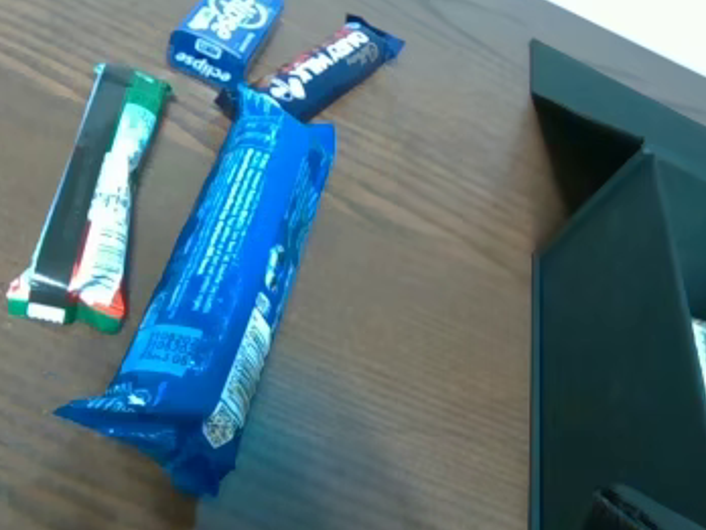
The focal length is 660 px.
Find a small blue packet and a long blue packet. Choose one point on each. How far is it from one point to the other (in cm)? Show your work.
Small blue packet: pixel (216, 41), depth ≈ 32.3 cm
Long blue packet: pixel (171, 407), depth ≈ 18.6 cm
Gap in the image plane ≈ 15.4 cm
Depth gap = 32.3 - 18.6 = 13.7 cm
Distance = √(gap in the image plane² + depth gap²) = √(15.4² + 13.7²) = 20.6 cm
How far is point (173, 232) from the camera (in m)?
0.271
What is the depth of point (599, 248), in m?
0.294
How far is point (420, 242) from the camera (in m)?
0.321
